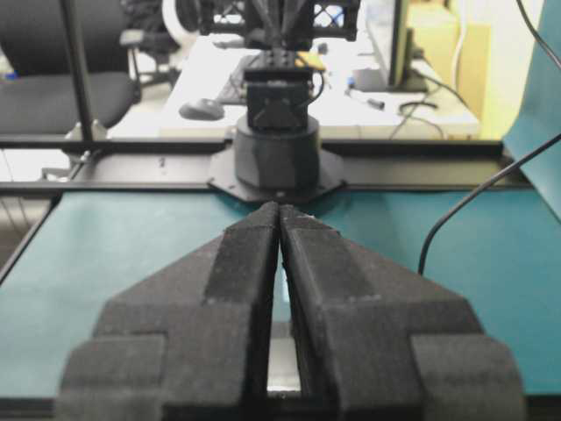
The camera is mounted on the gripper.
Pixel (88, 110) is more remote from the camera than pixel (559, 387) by 16 inches.
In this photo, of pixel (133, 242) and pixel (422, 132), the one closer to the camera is pixel (133, 242).
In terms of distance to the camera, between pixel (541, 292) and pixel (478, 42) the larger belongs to pixel (478, 42).
